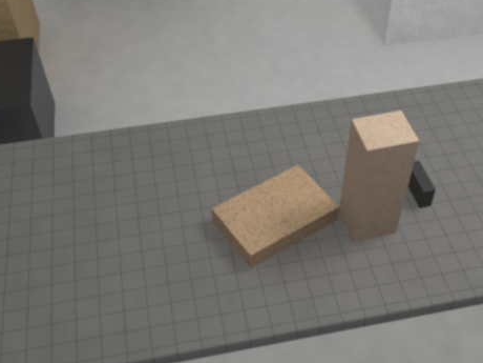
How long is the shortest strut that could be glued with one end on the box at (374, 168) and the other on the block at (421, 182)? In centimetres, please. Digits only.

6

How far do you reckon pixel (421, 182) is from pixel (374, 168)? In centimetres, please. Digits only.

20

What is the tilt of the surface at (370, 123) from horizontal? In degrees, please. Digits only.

0

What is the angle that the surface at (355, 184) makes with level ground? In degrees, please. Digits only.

90

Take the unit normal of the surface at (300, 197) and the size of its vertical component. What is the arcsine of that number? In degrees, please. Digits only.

90

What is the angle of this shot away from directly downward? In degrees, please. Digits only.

42

